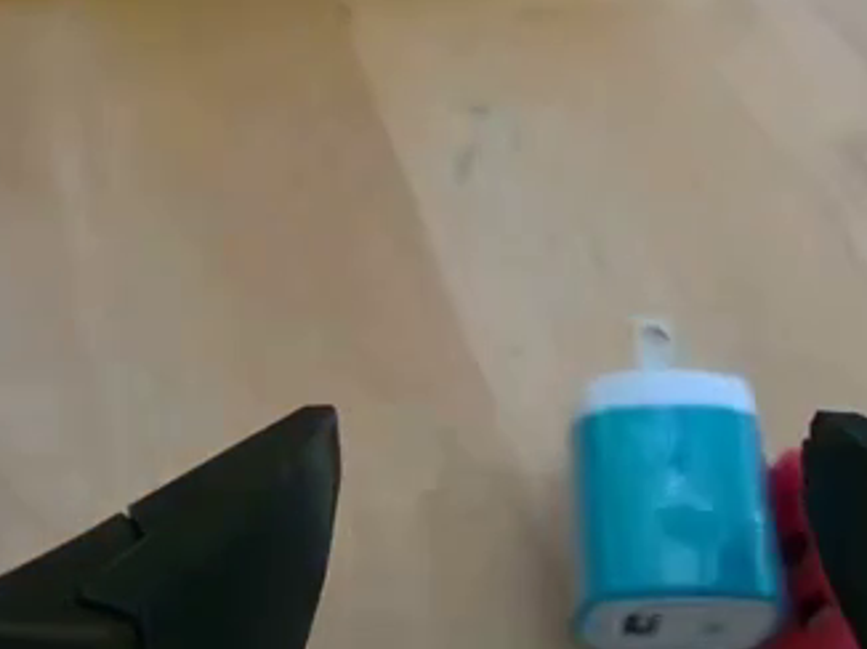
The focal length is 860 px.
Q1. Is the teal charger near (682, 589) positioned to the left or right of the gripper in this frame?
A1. right

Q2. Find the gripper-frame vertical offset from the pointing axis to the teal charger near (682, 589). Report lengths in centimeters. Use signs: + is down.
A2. 2.0

